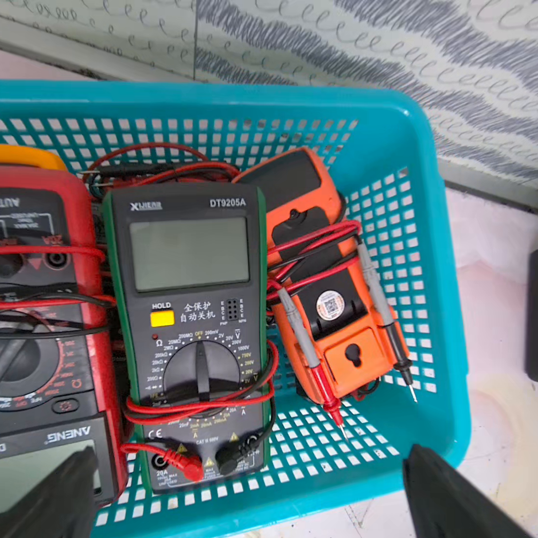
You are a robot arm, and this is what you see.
### Suppose the planner flips the frame vertically. Which side, right or left, holds the green-edged black multimeter at pixel (x=186, y=232)?
left

### With the camera turning leftward, would whatever is at the centre of the current view leave the shot earlier or later than the green-edged black multimeter at pixel (x=186, y=232)?
earlier

